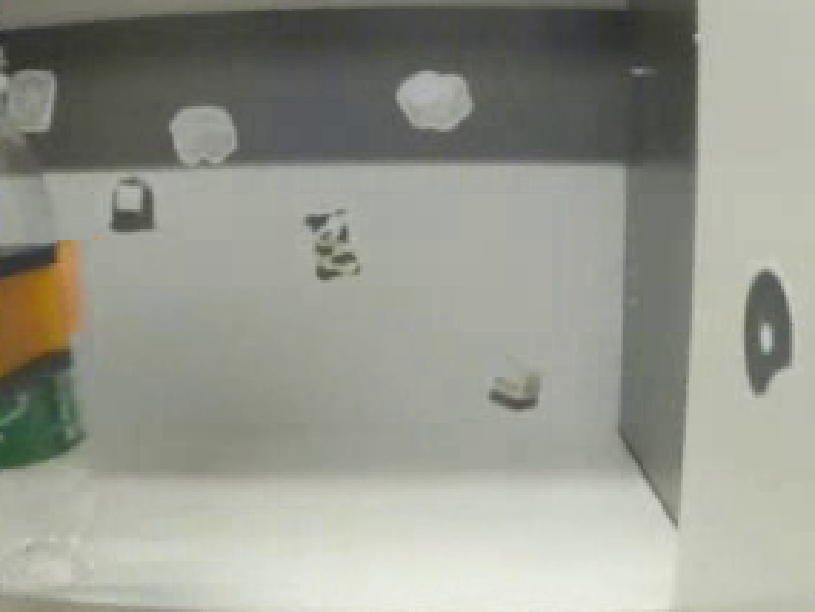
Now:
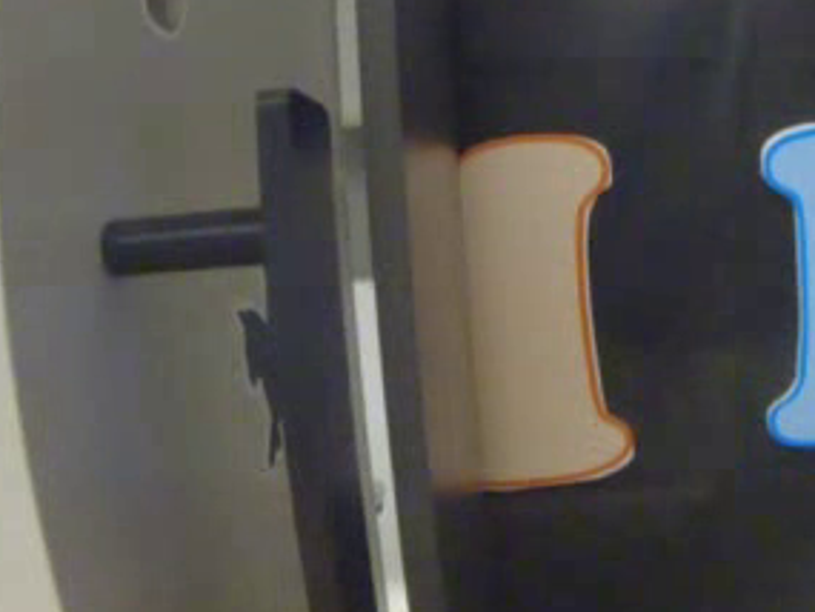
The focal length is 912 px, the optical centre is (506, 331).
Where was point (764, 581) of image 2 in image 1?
out of view
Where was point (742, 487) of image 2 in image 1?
out of view
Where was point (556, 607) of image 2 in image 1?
hidden
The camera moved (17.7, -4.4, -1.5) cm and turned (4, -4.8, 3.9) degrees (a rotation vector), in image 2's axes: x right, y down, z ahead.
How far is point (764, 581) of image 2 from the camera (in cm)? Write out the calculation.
Match in image 1: out of view, so can't triangulate
Depth ≈ 73.8 cm
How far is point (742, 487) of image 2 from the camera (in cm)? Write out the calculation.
Match in image 1: out of view, so can't triangulate
Depth ≈ 72.5 cm
